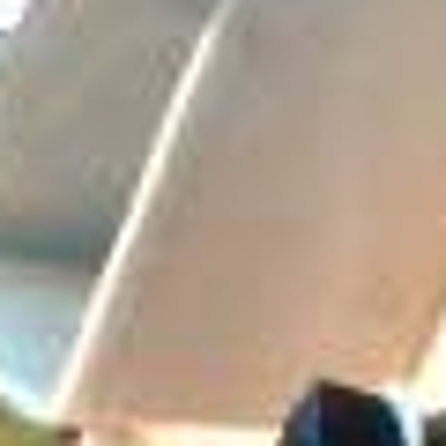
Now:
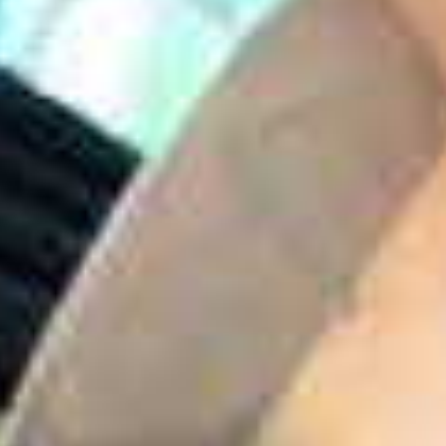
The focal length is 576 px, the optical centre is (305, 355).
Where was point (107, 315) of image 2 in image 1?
[26, 80]
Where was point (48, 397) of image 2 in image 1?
out of view
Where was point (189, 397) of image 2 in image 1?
[115, 158]
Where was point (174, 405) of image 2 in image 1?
[102, 166]
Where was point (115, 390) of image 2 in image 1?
[44, 152]
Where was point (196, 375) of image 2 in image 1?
[118, 135]
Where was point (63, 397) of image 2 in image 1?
out of view
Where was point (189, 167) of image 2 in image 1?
out of view
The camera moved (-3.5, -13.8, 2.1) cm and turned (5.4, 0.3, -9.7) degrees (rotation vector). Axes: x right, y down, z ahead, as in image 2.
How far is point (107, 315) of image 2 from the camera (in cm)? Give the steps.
In image 1: (26, 80)
Lens distortion: too large to triangulate
Depth ≈ 29.2 cm
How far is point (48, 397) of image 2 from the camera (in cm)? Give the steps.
In image 1: out of view, so can't triangulate
Depth ≈ 29.3 cm
